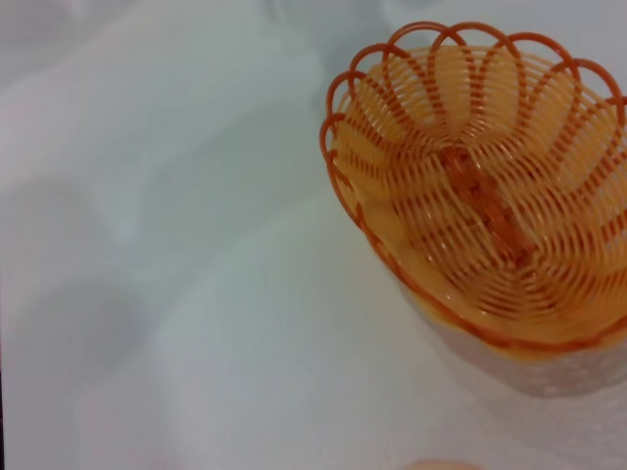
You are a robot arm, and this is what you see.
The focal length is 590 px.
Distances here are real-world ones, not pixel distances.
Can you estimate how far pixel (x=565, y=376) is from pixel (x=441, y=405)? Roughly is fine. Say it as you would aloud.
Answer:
Five centimetres.
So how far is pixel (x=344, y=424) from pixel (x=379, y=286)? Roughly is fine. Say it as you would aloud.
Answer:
Seven centimetres.
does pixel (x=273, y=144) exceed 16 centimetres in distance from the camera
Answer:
Yes.
